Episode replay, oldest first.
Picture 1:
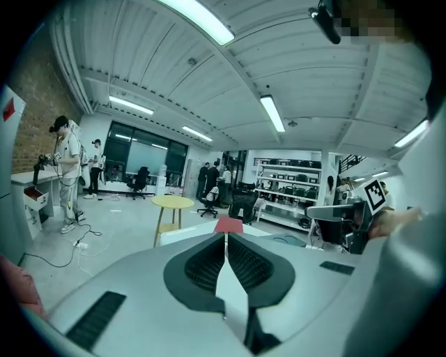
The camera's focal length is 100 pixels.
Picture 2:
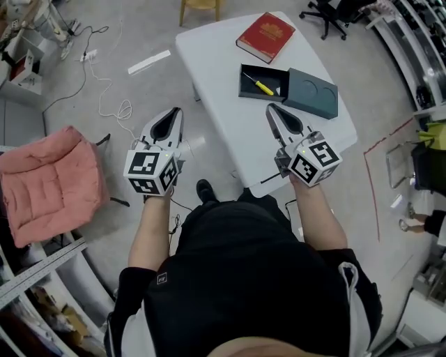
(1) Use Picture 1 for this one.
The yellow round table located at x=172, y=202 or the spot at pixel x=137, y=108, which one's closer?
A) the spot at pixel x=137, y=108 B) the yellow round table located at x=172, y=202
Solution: B
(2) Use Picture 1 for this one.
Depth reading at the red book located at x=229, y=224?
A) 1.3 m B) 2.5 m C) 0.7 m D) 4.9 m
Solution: C
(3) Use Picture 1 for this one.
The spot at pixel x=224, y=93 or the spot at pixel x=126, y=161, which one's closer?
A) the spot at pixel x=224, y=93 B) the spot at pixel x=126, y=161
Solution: A
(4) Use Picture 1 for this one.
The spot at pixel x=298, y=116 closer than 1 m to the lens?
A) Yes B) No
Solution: B
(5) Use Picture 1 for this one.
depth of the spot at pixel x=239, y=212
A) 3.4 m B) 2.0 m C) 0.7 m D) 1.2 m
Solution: B
